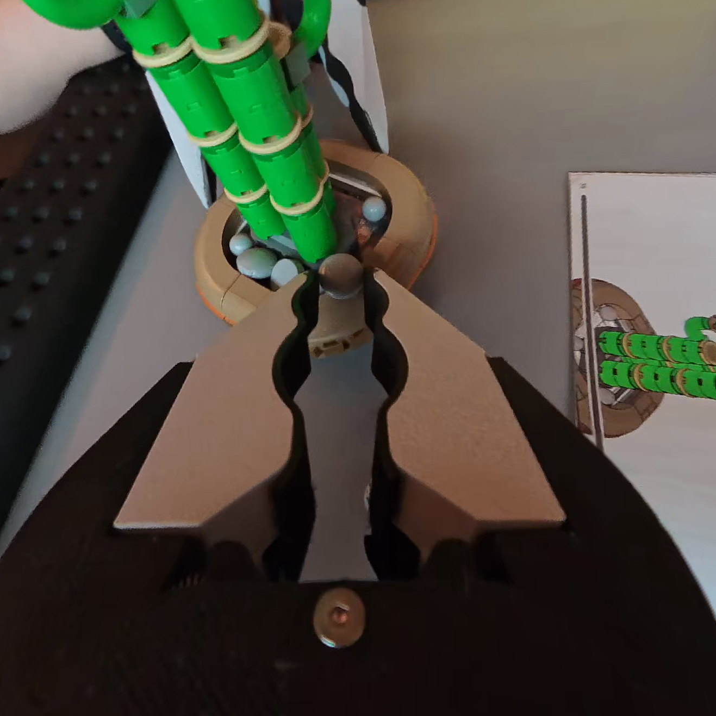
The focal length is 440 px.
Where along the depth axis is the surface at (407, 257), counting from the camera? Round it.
about 0.16 m
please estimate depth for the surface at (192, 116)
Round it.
about 0.11 m
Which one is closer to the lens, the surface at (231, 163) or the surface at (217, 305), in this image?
the surface at (231, 163)
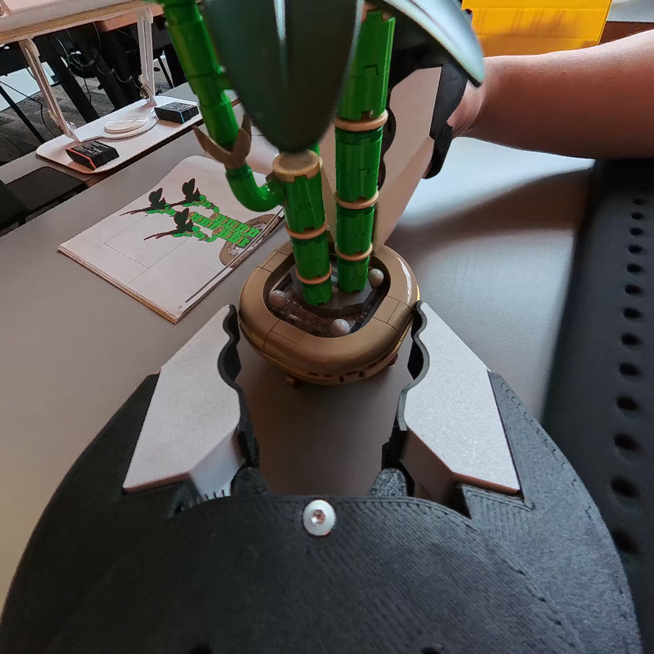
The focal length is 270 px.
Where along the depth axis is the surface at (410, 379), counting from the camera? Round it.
about 0.18 m
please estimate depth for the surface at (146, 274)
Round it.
about 0.24 m
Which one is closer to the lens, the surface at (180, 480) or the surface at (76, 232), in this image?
the surface at (180, 480)
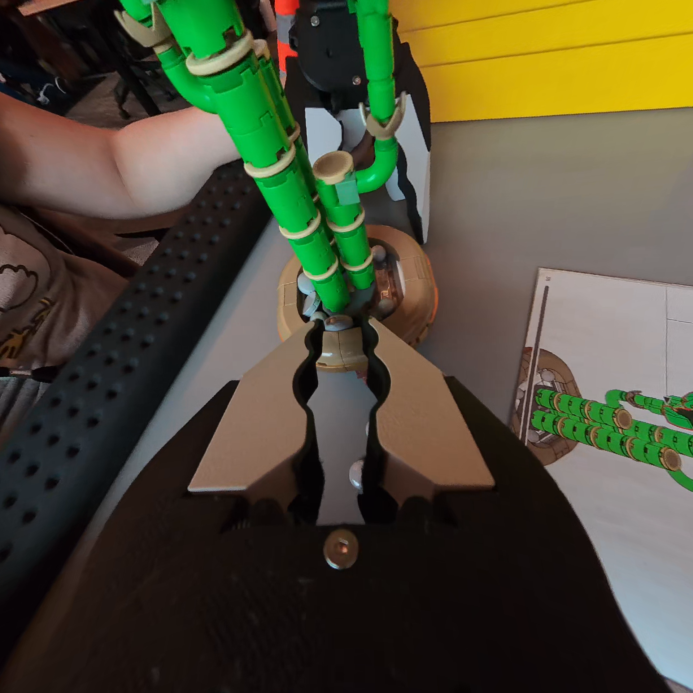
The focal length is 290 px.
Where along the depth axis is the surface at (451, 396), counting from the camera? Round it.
about 0.09 m
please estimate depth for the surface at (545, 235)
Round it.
about 0.22 m
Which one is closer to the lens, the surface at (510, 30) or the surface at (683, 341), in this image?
the surface at (683, 341)
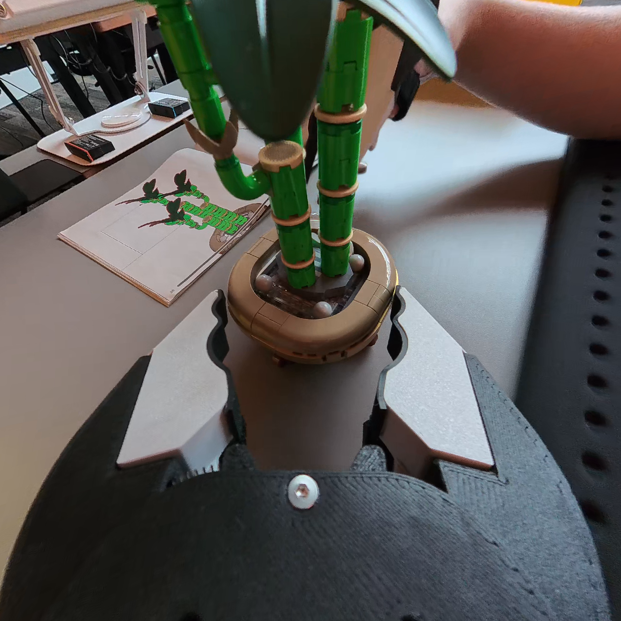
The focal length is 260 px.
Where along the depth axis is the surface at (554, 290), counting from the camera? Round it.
about 0.18 m
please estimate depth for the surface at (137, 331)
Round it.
about 0.20 m
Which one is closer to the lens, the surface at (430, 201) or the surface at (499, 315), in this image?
the surface at (499, 315)
